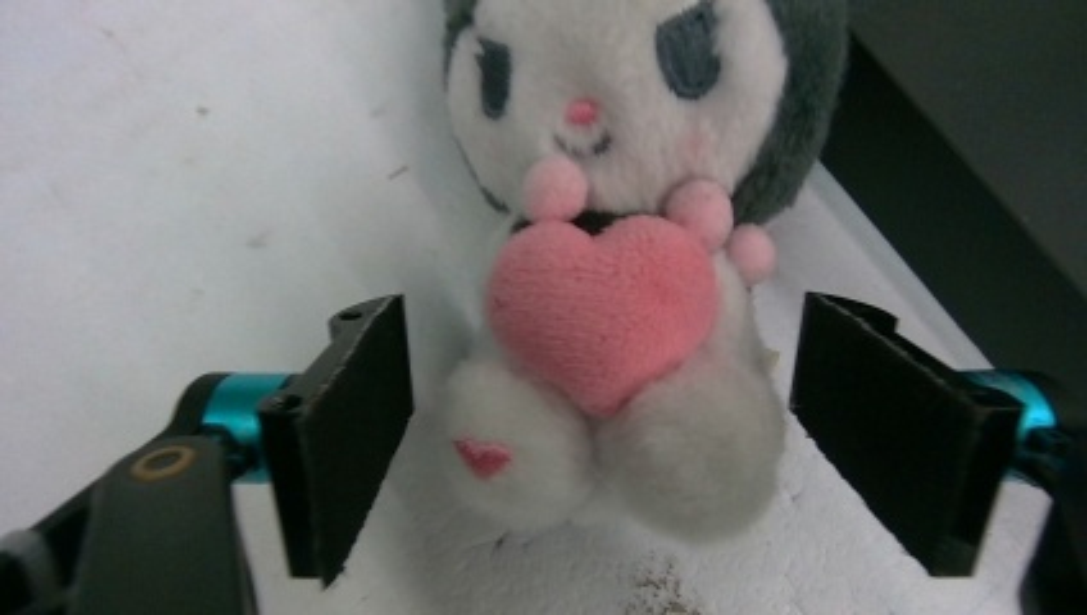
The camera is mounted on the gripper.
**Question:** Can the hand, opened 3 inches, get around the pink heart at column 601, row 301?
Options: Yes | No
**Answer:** Yes

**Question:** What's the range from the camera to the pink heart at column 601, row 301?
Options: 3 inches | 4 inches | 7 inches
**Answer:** 3 inches

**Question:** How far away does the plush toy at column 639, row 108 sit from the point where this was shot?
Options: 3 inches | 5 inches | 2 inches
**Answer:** 3 inches

